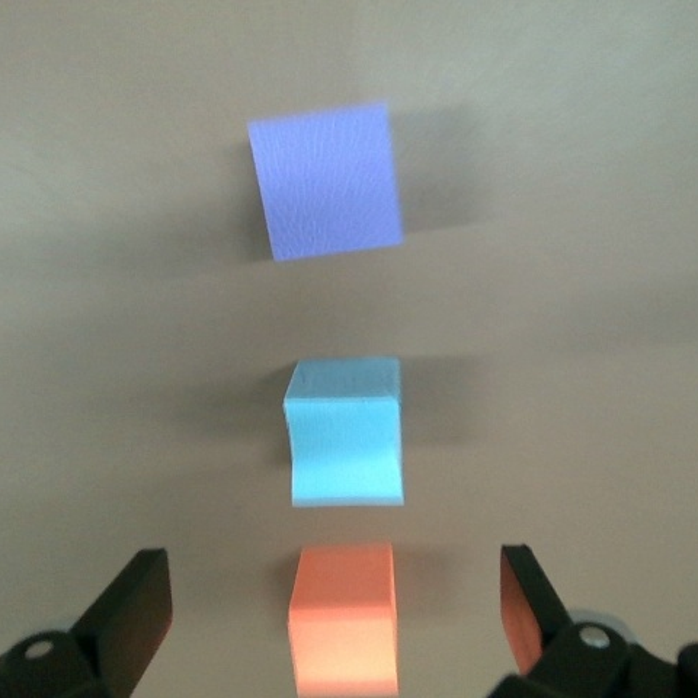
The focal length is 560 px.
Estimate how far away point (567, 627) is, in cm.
11.0
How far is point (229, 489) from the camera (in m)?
0.371
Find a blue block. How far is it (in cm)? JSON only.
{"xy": [326, 166], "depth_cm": 24.1}
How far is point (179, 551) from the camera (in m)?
0.389
